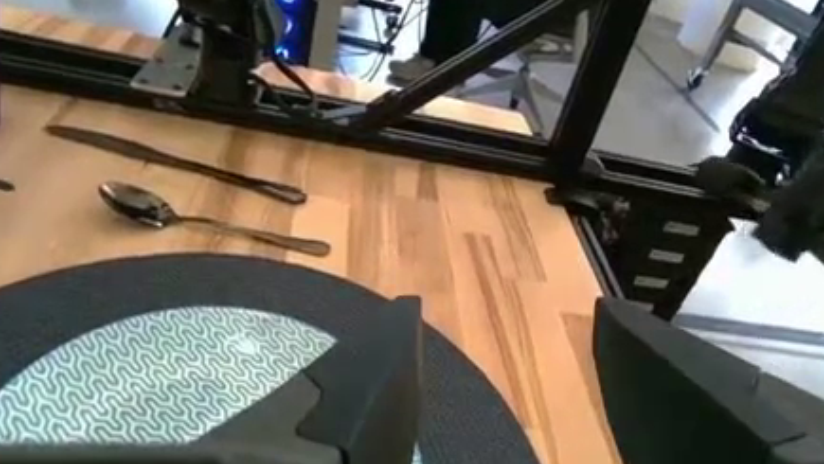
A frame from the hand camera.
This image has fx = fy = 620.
Q1. Suppose the camera faces due south. Is the thin metal utensil handle at (315, 247) on the east or west side of the spoon at (135, 203)?
A1. west

Q2. Starting your eye at the thin metal utensil handle at (315, 247) in the image and moving it to the spoon at (135, 203), does your gaze move left or right?
A2. left

